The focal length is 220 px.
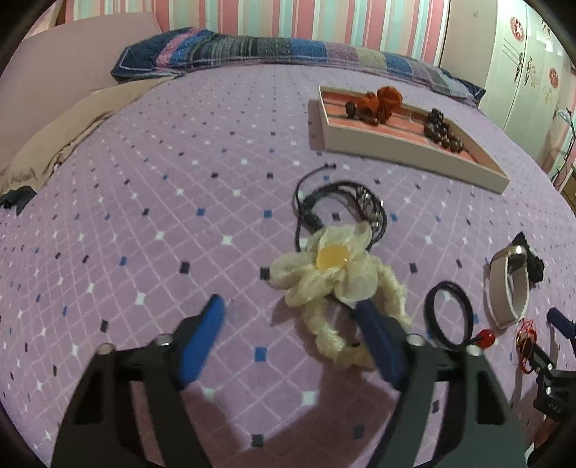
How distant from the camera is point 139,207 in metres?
0.17

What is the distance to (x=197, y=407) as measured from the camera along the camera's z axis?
8.3 centimetres

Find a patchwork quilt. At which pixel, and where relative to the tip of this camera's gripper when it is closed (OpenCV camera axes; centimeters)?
[251, 49], offset (-16.9, -91.0, 62.3)

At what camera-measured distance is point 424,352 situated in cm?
6.1

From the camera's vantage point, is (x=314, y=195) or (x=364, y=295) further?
(x=314, y=195)

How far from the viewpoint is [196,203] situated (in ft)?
0.57

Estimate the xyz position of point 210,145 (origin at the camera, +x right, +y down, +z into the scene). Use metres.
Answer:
(-0.095, -0.110, 0.243)

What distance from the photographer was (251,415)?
84mm

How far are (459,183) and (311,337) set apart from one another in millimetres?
289

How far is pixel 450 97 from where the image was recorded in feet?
2.88

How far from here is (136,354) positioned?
6.1cm

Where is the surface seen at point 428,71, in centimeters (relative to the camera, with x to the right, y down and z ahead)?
(84.9, -99.2, 84.8)

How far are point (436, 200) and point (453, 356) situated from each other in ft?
0.63

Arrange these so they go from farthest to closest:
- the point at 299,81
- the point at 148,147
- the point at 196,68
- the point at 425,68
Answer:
the point at 425,68 → the point at 196,68 → the point at 299,81 → the point at 148,147

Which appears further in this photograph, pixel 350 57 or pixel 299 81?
pixel 350 57

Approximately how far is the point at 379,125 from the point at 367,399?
385 millimetres

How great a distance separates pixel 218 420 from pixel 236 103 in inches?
18.22

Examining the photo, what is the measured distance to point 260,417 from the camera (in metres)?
0.08
